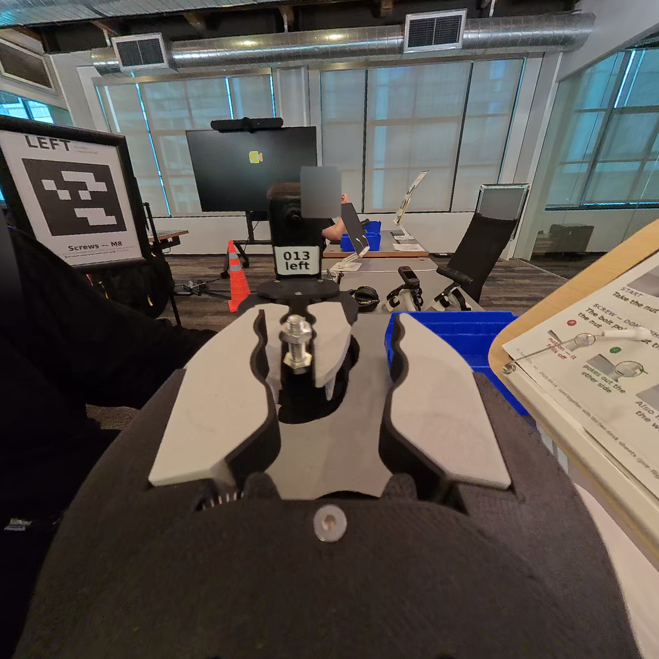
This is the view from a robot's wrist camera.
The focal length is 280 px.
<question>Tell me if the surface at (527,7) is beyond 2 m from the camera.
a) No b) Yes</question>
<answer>b</answer>
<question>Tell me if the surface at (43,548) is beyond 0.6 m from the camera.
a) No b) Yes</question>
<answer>a</answer>
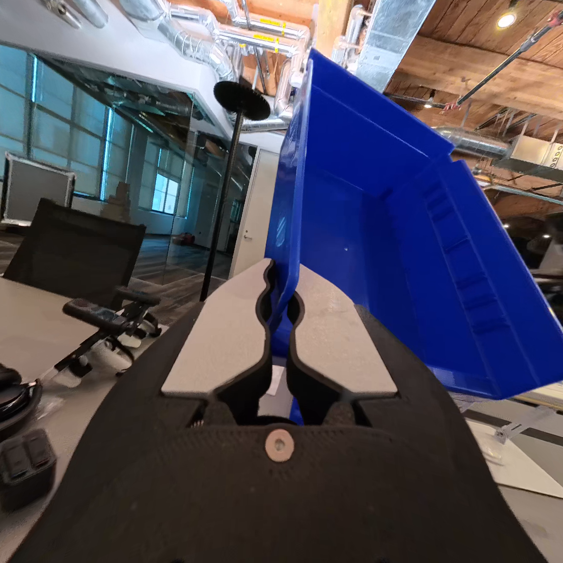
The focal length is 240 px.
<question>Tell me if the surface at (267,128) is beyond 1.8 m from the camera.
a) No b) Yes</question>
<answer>b</answer>
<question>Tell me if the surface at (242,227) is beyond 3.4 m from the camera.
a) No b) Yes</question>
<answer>b</answer>
